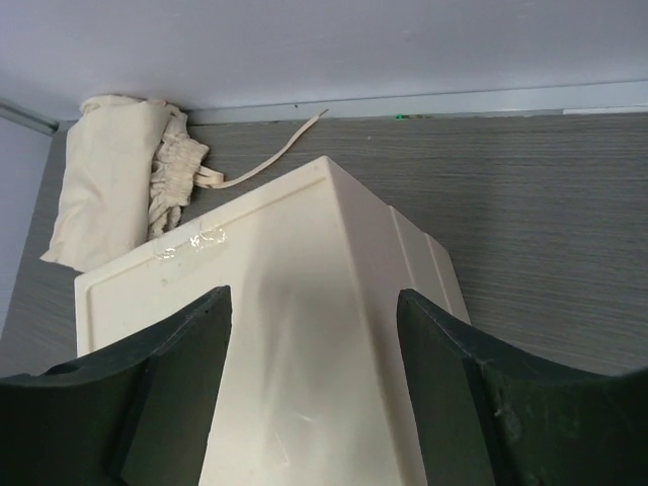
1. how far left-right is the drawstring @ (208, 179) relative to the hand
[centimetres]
Left: 14.2 cm
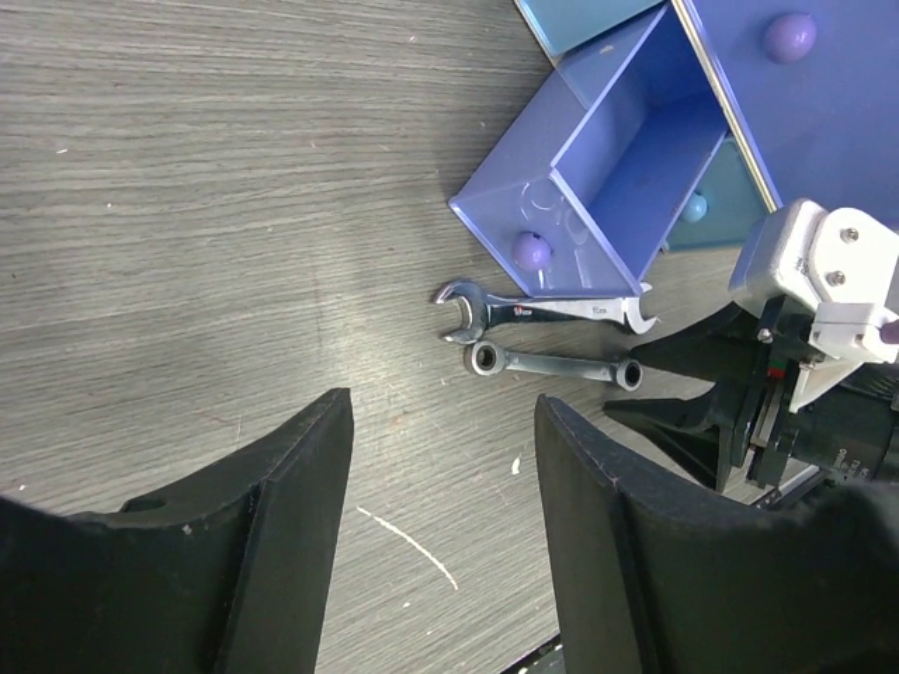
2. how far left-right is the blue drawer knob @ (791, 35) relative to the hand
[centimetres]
Right: 14.3 cm
